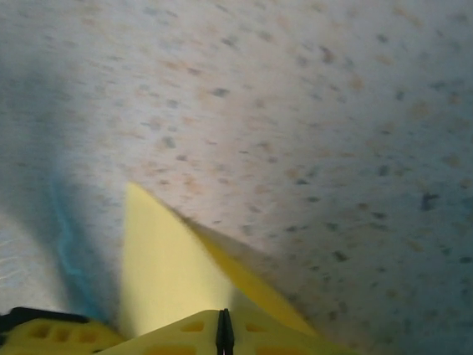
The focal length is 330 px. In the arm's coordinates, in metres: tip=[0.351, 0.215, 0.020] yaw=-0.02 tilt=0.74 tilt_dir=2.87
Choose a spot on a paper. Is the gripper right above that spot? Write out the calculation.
Paper: at (164, 268)
Going straight down, the gripper lands at: (246, 309)
Error right in the image ≈ -0.043 m
Error up in the image ≈ -0.001 m
Image right, in the arm's axes = (cos(yaw), sin(yaw)) = (cos(-0.02), sin(-0.02)) = (1.000, -0.020)
Image up, in the arm's axes = (-sin(yaw), cos(yaw)) = (0.020, 1.000)
Move = error right * image right + error up * image up = -0.043 * (1.000, -0.020) + (-0.001) * (0.020, 1.000) = (-0.043, 0.000) m
New position = tip + move = (0.351, 0.215) + (-0.043, 0.000) = (0.308, 0.215) m
Distance to move = sqrt((-0.043)^2 + 0.000^2) = 0.043 m
Lined up (within 0.02 m)? 0.043 >= 0.02, so no
